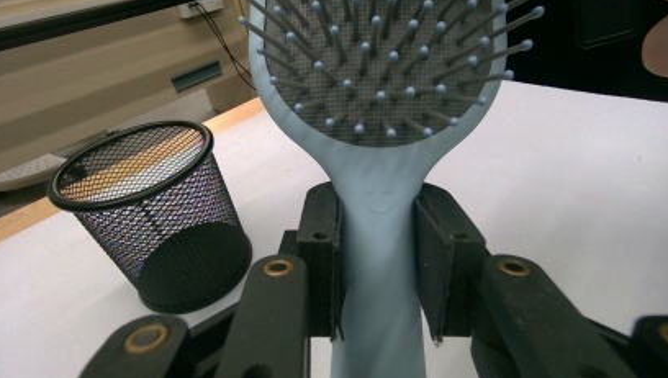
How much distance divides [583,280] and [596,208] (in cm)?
7.2

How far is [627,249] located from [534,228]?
0.05m

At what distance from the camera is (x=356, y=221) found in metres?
0.09

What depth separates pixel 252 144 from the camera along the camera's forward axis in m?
0.41

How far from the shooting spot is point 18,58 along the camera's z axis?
3.453 ft

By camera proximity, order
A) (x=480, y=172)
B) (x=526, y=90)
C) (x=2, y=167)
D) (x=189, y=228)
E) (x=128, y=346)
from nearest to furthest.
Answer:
(x=128, y=346), (x=189, y=228), (x=480, y=172), (x=526, y=90), (x=2, y=167)

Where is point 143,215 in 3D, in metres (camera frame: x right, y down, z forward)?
(-0.098, 0.013, 0.183)

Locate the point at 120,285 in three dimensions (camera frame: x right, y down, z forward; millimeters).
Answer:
(-157, 71, 261)

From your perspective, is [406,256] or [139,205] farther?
[139,205]

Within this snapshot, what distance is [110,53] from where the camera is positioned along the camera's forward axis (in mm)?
1205

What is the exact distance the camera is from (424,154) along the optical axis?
86mm

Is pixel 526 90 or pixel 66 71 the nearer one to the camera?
pixel 526 90

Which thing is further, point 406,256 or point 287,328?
point 406,256

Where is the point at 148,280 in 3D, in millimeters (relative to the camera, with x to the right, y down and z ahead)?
(-112, 55, 215)

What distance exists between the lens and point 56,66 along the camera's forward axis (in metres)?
1.12

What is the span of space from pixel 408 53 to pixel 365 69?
0.01 metres

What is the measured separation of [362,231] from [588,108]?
0.39 meters

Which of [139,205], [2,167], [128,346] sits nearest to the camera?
[128,346]

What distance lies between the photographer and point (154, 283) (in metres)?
0.22

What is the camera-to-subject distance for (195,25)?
4.367 feet

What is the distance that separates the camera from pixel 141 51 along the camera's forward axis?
4.144ft

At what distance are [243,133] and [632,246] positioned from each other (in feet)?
1.25

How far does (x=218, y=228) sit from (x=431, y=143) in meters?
0.17
